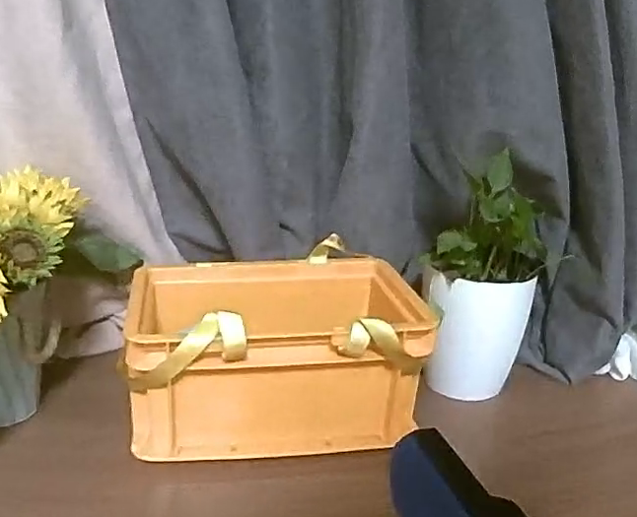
Which of the spot at pixel 414,250 and the spot at pixel 418,514 is at the front, depth-wise?

The spot at pixel 418,514

The spot at pixel 11,364 is how far from the camera, in centimetres? Round it.

55 centimeters

Which of these two is further from the camera: the spot at pixel 1,397, the spot at pixel 122,97?

The spot at pixel 122,97

What's the camera depth reading for the spot at pixel 607,8, in centimetres? Round it.

62 centimeters

From this vantage point, how far off is the spot at pixel 346,239, in centimetres? Round it.

74 centimeters

Kindly provide the distance between the spot at pixel 1,397 and the spot at pixel 607,8. Report lengths in centimetres. Round it.

81 centimeters

How long would a straight line from the spot at pixel 122,97 to the spot at pixel 346,239 be, in centimetres? Round it.

33 centimeters

